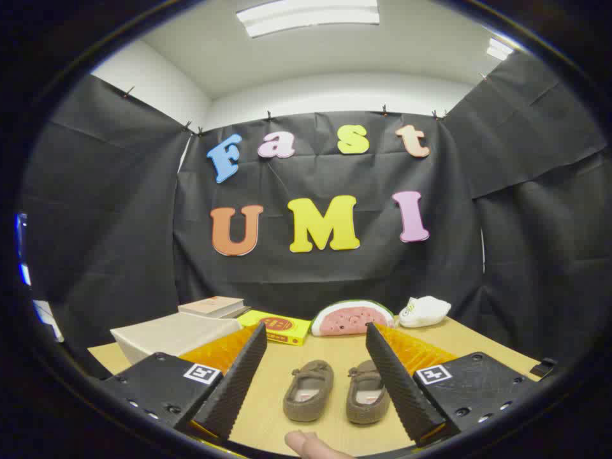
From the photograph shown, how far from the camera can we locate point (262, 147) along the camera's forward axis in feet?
4.06

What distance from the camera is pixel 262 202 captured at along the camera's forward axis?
45.37 inches

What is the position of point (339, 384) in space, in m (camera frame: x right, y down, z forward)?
(0.064, 0.406, 0.329)

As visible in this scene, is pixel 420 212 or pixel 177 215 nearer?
pixel 420 212

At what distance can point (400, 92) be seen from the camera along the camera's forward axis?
46.67 inches

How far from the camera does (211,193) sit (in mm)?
1249

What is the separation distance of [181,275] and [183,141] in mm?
1234

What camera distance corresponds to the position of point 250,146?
1270mm

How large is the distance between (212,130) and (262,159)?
707 millimetres

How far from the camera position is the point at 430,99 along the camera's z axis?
1096 millimetres

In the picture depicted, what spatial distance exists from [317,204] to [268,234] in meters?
0.32

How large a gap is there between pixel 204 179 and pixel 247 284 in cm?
88.6

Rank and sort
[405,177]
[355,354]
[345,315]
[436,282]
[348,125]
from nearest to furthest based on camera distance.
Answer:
[355,354], [345,315], [436,282], [405,177], [348,125]

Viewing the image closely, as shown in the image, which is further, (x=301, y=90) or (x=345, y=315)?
(x=301, y=90)

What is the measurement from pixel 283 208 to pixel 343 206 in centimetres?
32.3

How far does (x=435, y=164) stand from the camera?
94.9 centimetres

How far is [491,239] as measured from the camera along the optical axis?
740mm

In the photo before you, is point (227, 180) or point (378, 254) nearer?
point (378, 254)

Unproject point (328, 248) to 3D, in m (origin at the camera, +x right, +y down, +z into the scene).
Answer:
(0.112, 0.111, 1.021)

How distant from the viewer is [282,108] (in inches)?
53.97

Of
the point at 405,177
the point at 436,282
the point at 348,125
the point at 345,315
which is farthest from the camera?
the point at 348,125

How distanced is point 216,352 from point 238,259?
104.3cm

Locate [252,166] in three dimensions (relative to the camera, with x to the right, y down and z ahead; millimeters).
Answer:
(-349, -461, 1224)
